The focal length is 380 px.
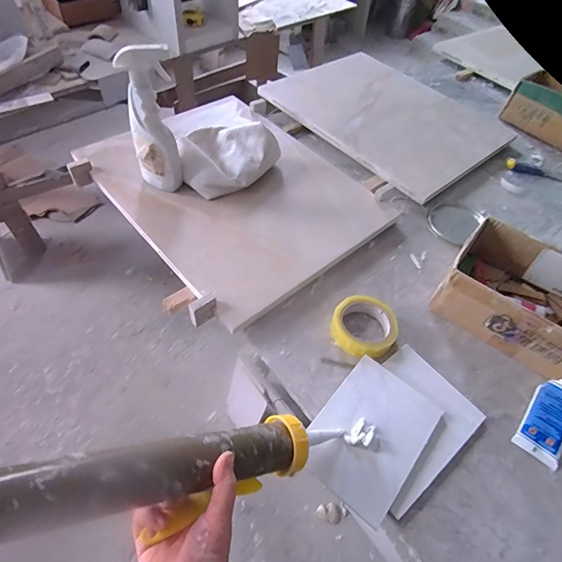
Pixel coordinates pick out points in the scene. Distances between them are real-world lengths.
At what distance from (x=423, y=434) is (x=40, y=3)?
179.1cm

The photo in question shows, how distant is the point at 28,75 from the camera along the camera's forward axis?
3.956 ft

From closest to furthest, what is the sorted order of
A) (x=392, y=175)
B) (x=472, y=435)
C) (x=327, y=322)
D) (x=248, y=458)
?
(x=248, y=458), (x=472, y=435), (x=327, y=322), (x=392, y=175)

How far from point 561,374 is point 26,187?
69.67 inches

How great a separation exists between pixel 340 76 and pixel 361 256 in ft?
2.096

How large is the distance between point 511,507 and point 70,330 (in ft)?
5.037

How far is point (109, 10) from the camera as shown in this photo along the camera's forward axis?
4.981ft

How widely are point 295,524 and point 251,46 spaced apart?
6.798 ft

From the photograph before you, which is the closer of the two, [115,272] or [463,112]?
[463,112]

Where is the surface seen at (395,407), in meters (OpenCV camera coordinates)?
(0.161, 0.177, 0.535)

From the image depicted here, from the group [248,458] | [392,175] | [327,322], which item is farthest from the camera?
[392,175]

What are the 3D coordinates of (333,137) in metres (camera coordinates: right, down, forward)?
(0.126, -0.347, 0.920)

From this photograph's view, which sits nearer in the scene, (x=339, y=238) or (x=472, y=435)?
(x=472, y=435)

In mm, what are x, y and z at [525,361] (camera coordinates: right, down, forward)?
(391, 128, 611)

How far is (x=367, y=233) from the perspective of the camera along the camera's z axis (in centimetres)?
71.8

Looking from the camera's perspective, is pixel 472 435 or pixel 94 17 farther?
pixel 94 17

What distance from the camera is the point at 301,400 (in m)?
0.559

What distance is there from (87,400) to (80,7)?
149.5cm

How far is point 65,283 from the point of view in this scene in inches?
65.37

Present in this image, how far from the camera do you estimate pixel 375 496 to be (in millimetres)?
468

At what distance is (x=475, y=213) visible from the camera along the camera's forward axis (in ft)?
2.697

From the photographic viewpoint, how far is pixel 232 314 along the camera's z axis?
23.57 inches

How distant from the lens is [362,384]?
55.6cm
